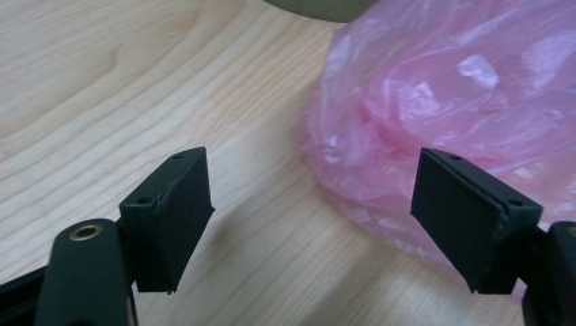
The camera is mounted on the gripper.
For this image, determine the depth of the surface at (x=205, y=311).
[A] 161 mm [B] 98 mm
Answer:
B
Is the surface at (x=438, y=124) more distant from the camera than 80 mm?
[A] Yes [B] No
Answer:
A
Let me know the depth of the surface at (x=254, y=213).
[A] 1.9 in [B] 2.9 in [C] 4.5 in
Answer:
C
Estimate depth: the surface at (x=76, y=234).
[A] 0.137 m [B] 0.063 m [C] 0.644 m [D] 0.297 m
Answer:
B
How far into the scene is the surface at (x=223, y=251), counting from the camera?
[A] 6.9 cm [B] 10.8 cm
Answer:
B
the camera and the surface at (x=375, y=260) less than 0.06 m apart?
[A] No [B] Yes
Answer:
A
